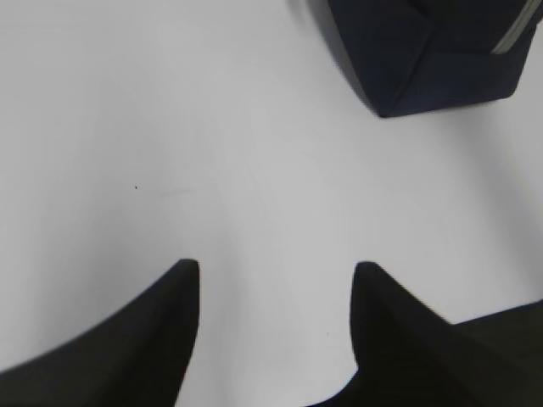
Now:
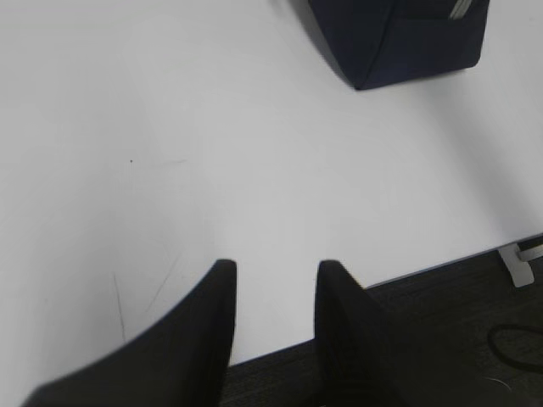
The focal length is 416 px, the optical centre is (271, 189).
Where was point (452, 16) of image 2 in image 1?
[495, 51]
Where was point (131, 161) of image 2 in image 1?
[137, 186]
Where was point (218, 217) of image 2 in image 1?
[227, 254]
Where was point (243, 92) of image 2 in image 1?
[260, 114]
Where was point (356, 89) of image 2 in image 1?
[381, 116]
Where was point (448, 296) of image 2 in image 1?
hidden
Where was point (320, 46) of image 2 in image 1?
[344, 64]
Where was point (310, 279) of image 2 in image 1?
[322, 328]
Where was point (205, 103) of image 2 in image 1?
[219, 124]
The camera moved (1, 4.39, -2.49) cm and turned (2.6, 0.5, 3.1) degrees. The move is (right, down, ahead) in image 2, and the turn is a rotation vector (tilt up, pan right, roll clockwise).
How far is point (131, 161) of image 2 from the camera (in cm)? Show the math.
Same point in image 1: (137, 186)
Lens distortion: small
Without the rotation = (137, 186) rotated by (-2.6, -0.5, -3.1) degrees = (133, 212)
Shift in y = 212 - 161 = 51 px
Pixels from centre = 212 - 189 = 23 px
Depth = (focal length * move down - pixels from centre * move ahead) / shift = (416 * 4.39 - 23 * (-2.49)) / 51 = (1826.24 - (-57.27)) / 51 = 1883.51 / 51 = 36.9 cm
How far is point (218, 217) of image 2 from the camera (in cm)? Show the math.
Same point in image 1: (227, 254)
Lens distortion: small
Without the rotation = (227, 254) rotated by (-2.6, -0.5, -3.1) degrees = (227, 276)
Shift in y = 276 - 217 = 59 px
Pixels from centre = 276 - 189 = 87 px
Depth = (focal length * move down - pixels from centre * move ahead) / shift = (416 * 4.39 - 87 * (-2.49)) / 59 = (1826.24 - (-216.63)) / 59 = 2042.87 / 59 = 34.6 cm
